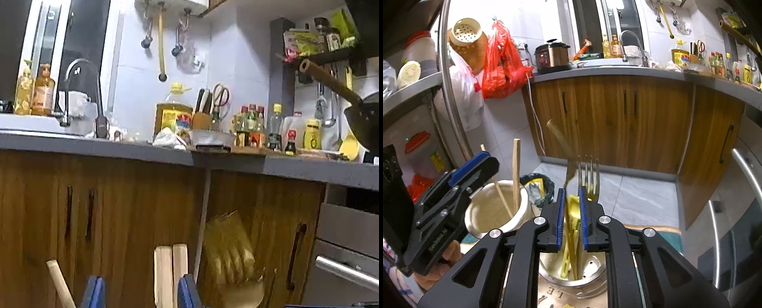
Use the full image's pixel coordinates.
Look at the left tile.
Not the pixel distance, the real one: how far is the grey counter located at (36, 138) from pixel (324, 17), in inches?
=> 48.7
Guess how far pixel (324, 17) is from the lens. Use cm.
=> 126.3
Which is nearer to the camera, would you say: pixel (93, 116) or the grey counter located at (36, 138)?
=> grey counter located at (36, 138)
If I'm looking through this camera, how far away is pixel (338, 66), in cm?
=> 122.7
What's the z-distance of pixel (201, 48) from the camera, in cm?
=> 166.4
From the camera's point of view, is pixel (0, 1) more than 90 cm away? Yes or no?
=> Yes.
